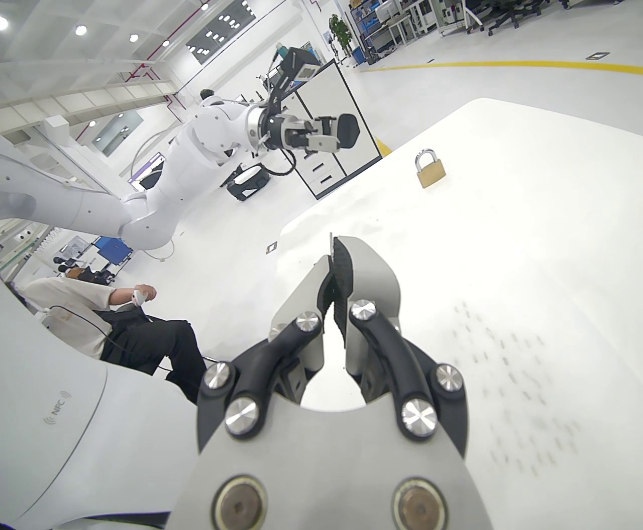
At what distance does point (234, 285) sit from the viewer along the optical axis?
239.8 centimetres

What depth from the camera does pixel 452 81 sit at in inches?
104.41

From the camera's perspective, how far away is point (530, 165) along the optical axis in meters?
0.332

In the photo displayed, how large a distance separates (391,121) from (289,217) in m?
1.672

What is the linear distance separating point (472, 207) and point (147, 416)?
560 millimetres

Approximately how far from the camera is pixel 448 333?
249 millimetres

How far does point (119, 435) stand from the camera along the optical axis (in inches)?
11.02

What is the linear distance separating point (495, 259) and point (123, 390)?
52.5cm

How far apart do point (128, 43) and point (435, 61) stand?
5639mm

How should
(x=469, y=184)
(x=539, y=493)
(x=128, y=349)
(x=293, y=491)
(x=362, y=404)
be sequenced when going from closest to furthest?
1. (x=293, y=491)
2. (x=539, y=493)
3. (x=362, y=404)
4. (x=469, y=184)
5. (x=128, y=349)

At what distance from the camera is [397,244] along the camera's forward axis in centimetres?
38.1

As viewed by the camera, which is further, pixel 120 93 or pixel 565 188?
pixel 120 93

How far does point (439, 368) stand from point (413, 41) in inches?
267.14

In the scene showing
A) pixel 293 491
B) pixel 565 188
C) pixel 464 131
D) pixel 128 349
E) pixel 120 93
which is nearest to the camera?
pixel 293 491

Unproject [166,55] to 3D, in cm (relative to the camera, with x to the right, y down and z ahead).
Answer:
(-360.9, -443.1, 505.6)

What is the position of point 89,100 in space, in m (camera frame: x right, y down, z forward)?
(-4.423, -2.833, 4.058)

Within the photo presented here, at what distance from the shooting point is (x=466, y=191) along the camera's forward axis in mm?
370

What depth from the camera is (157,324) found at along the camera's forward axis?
3.716 ft

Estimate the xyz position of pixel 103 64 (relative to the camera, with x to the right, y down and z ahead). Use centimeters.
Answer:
(-418.8, -351.3, 404.7)

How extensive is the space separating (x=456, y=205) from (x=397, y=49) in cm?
638.8

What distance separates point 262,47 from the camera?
16.821ft

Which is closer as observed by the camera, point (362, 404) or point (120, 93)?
point (362, 404)

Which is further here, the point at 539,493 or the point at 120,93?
the point at 120,93
